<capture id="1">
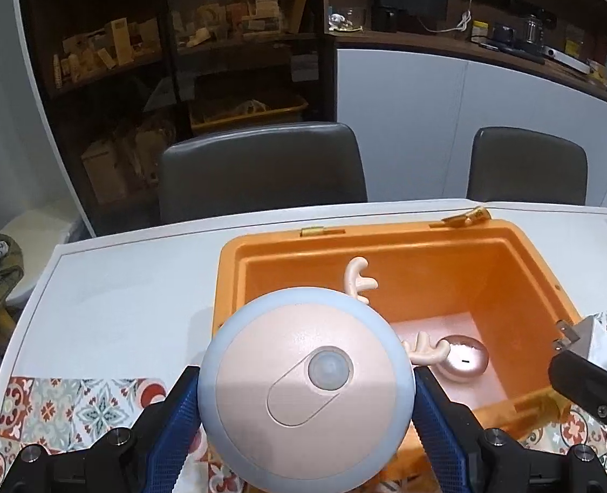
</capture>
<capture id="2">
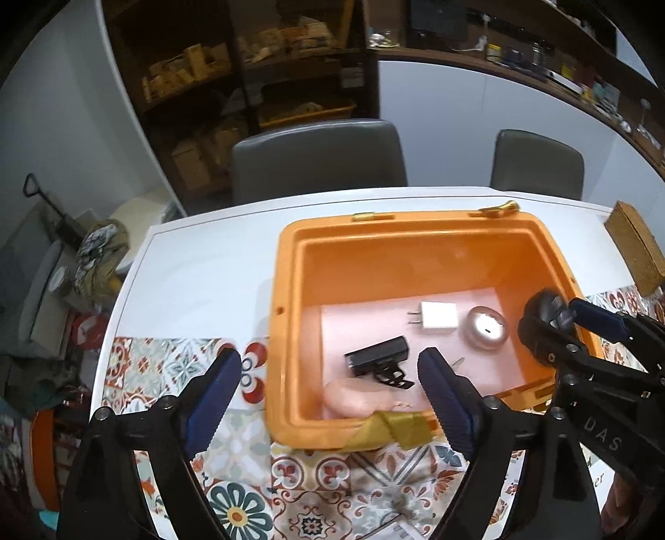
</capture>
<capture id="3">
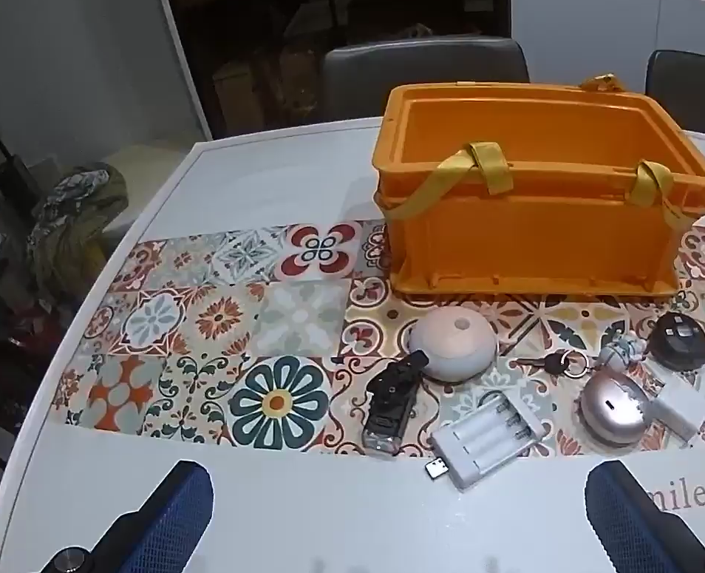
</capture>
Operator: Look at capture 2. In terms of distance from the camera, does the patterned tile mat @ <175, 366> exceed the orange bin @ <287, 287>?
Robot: yes
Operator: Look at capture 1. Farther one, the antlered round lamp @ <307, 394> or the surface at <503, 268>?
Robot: For the antlered round lamp @ <307, 394> versus the surface at <503, 268>, the deeper object is the surface at <503, 268>.
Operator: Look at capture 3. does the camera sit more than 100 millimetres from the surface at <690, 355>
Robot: yes
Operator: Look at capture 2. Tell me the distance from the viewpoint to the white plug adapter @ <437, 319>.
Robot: The depth of the white plug adapter @ <437, 319> is 280 millimetres.
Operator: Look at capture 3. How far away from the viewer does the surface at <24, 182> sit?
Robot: From the lens, the surface at <24, 182> is about 1489 millimetres away.
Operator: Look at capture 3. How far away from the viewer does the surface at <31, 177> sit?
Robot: Judging by eye, the surface at <31, 177> is 1555 millimetres from the camera.
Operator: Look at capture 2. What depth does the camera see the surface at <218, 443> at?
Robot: The z-distance from the camera to the surface at <218, 443> is 251 millimetres.
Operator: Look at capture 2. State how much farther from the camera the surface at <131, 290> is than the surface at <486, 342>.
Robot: Relative to the camera, the surface at <131, 290> is deeper than the surface at <486, 342> by 152 millimetres.
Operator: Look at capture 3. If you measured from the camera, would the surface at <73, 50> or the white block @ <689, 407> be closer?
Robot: When the surface at <73, 50> and the white block @ <689, 407> are compared by distance to the camera, the closer is the white block @ <689, 407>.
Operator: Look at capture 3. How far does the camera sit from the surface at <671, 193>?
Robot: The surface at <671, 193> has a depth from the camera of 289 millimetres.
